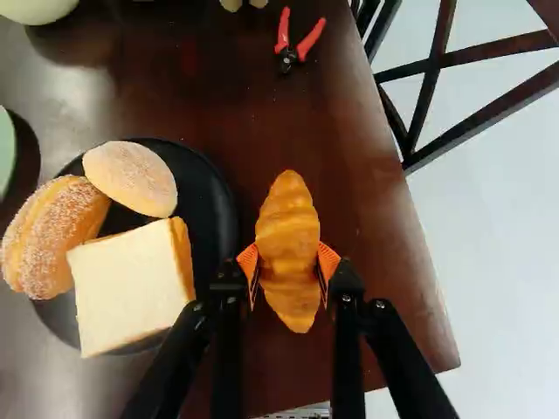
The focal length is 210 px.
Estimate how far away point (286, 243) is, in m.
0.167
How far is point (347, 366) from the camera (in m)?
0.092
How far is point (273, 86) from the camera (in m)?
0.312
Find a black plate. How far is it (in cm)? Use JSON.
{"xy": [206, 207], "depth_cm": 26.5}
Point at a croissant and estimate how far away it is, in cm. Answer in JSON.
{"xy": [288, 226], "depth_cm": 17.0}
